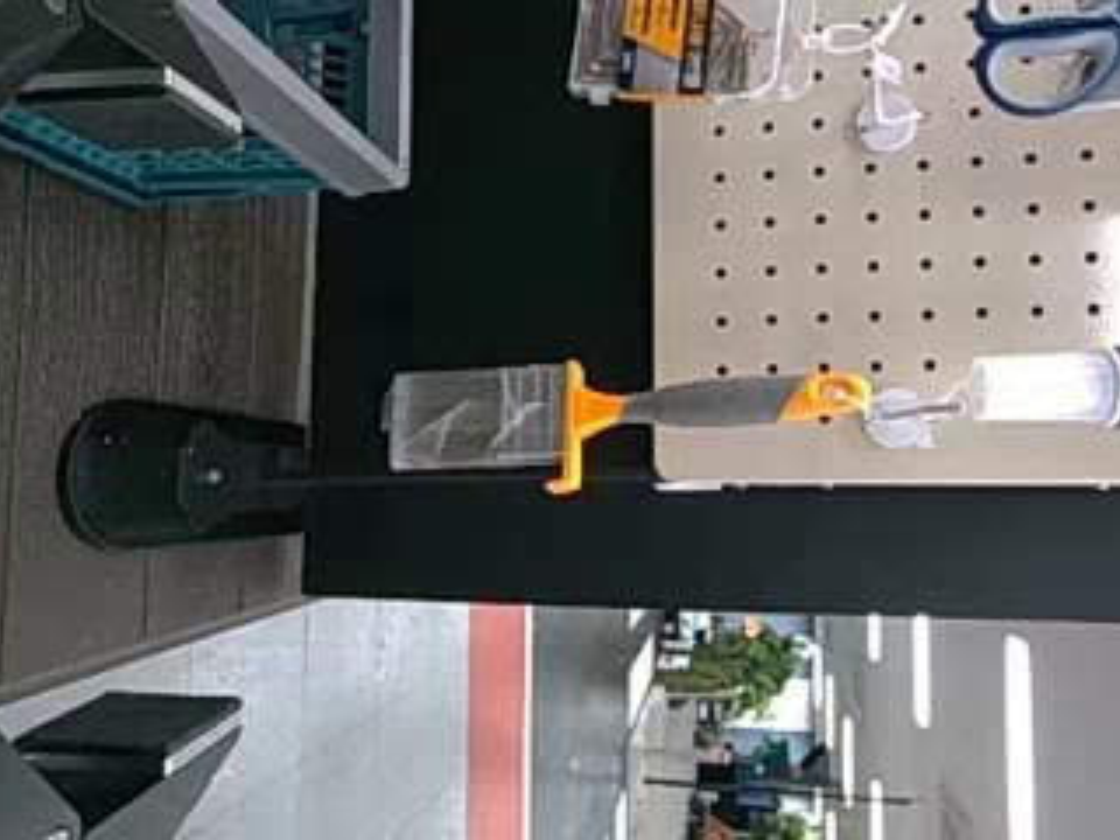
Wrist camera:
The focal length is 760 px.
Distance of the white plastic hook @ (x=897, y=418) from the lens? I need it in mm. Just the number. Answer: 392
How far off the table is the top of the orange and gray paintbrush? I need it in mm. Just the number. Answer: 365
